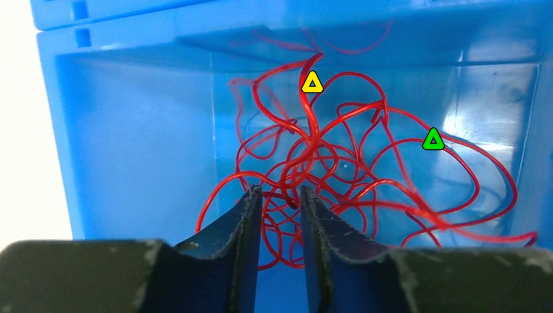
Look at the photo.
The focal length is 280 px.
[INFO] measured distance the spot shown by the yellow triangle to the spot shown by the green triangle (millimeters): 81
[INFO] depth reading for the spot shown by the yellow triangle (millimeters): 183
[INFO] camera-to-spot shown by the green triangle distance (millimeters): 163
